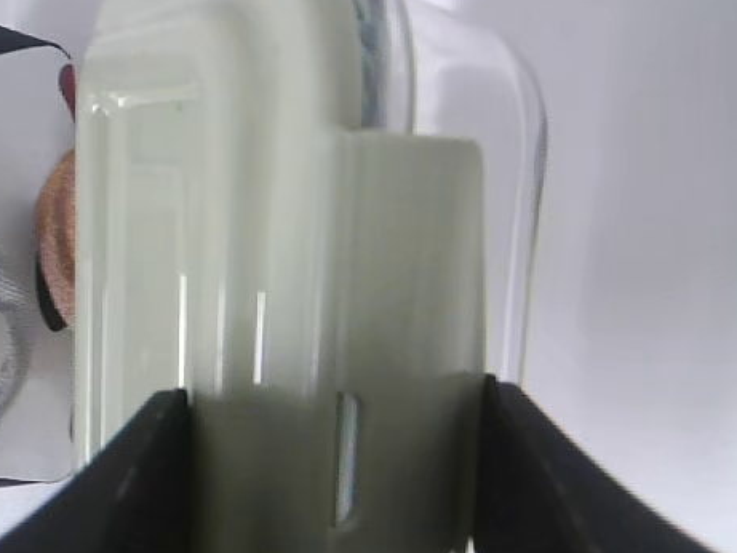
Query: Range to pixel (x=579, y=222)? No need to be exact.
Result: Roughly 219 mm.
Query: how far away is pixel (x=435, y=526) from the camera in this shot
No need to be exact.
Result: 103 mm from the camera.
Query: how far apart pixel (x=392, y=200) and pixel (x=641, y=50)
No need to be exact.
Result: It comes to 140 mm.
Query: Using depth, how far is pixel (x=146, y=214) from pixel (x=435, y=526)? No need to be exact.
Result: Somewhere around 67 mm.
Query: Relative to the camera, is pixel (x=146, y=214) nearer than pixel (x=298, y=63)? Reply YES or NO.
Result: NO
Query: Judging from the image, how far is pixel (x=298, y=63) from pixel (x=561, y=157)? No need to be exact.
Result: Roughly 142 mm in a straight line.
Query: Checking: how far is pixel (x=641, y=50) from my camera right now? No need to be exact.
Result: I'd say 206 mm.
